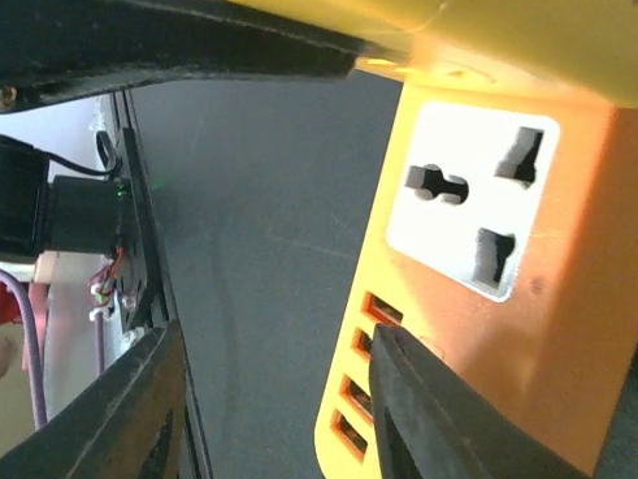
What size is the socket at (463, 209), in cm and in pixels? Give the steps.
Real size ≈ 3.4 cm
Opposite edges: (444, 274), (493, 110)
Apparent size = √((493 - 444)² + (274 - 110)²) = 171 px
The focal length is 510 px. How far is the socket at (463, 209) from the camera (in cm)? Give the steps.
Distance = focal length · real size / apparent size = 510 · 3.4 / 171 = 10.1 cm
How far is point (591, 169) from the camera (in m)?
0.079
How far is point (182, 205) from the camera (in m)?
0.340
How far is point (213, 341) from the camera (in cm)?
26.6
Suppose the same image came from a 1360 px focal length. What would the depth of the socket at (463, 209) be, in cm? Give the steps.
Distance = focal length · real size / apparent size = 1360 · 3.4 / 171 = 27.0 cm
